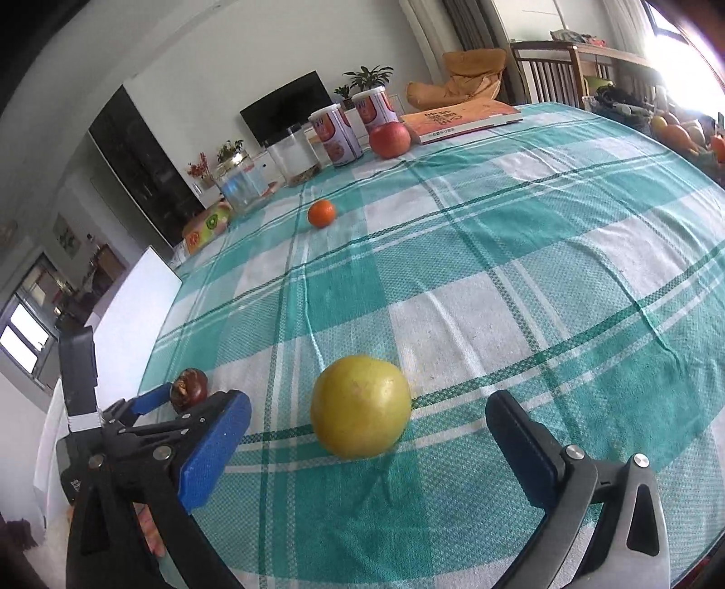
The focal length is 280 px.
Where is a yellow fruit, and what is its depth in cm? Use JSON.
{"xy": [361, 406], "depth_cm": 11.3}
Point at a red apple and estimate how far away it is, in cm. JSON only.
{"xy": [390, 140], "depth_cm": 37.5}
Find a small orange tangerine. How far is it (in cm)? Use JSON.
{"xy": [321, 214], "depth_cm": 31.2}
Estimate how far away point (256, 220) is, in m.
0.464
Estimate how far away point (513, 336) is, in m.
0.146
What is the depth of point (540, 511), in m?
0.082
